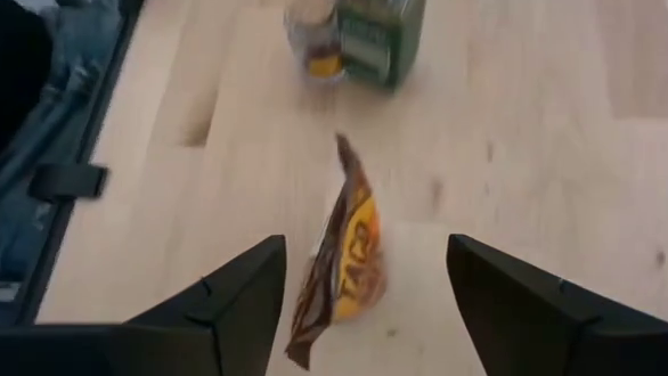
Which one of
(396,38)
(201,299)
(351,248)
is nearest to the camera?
(201,299)

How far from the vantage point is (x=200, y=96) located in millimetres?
296

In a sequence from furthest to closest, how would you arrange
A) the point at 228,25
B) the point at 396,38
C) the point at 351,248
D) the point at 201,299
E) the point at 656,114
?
the point at 228,25 > the point at 656,114 > the point at 396,38 > the point at 351,248 > the point at 201,299

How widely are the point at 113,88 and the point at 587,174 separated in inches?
14.50

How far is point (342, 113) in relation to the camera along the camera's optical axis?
27.5 cm

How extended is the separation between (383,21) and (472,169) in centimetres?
11.3

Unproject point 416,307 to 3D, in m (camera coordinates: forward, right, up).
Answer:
(0.224, 0.050, -0.072)

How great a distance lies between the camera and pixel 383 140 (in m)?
0.264

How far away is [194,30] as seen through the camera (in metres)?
0.320

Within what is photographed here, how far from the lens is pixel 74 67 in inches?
14.12

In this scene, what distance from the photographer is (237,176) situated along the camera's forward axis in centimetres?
26.9

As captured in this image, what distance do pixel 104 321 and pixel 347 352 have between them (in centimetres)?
16.5

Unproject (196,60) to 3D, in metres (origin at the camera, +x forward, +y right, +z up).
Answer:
(0.308, -0.116, 0.107)

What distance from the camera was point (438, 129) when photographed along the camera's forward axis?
261mm

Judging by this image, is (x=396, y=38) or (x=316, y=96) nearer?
(x=396, y=38)

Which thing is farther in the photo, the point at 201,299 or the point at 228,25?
the point at 228,25

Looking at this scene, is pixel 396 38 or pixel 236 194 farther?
pixel 236 194

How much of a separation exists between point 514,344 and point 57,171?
1.076 ft

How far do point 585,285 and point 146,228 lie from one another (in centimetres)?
28.9

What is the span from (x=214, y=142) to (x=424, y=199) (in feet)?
0.528

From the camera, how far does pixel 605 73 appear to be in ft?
0.851

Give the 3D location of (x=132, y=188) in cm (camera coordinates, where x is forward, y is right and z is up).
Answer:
(27.6, -15.2, 0.0)

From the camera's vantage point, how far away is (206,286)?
0.072 meters
